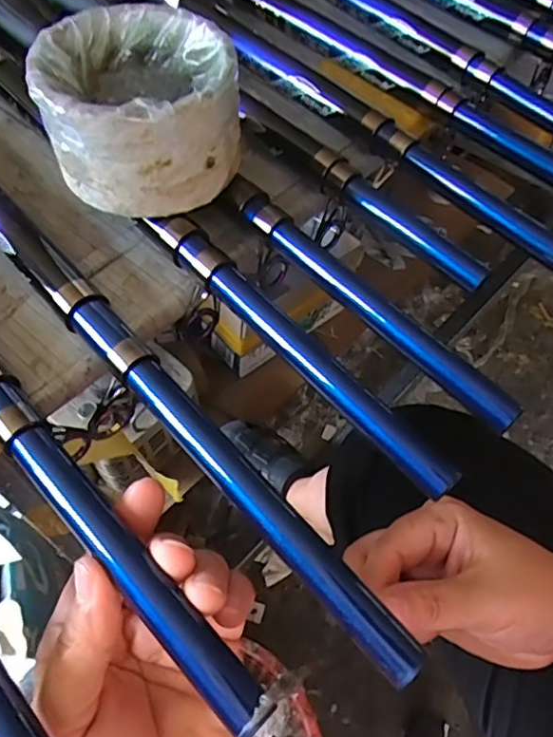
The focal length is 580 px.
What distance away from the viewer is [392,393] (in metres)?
0.937

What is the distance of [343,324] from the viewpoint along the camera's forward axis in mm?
1056

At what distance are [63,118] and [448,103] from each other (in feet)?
0.673

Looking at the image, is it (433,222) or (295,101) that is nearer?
(295,101)

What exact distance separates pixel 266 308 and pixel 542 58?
27.8 centimetres

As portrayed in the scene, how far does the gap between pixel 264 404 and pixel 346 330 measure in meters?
0.202

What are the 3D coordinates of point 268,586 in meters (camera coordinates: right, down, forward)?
(-0.013, 0.358, 0.934)

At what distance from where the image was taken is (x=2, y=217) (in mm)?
258

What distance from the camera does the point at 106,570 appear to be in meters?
0.180

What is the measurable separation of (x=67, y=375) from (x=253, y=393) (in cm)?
80.4

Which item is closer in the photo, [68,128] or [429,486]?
[429,486]

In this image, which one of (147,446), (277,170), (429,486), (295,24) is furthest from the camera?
(147,446)

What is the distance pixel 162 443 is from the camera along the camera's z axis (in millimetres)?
869

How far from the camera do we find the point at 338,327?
3.481 ft

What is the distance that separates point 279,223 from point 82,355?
0.103 meters

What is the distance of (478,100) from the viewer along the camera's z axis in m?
0.353

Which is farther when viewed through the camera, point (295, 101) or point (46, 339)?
point (295, 101)

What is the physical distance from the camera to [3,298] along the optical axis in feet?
0.840

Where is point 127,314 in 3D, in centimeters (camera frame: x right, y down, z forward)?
(-6.4, -2.3, 25.3)

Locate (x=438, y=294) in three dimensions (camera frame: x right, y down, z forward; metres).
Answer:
(0.363, -0.164, 1.289)

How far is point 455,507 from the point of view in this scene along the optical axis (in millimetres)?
268

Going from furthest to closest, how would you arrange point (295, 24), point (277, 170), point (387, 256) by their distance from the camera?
point (387, 256)
point (295, 24)
point (277, 170)

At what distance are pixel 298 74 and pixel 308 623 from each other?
2.693 ft
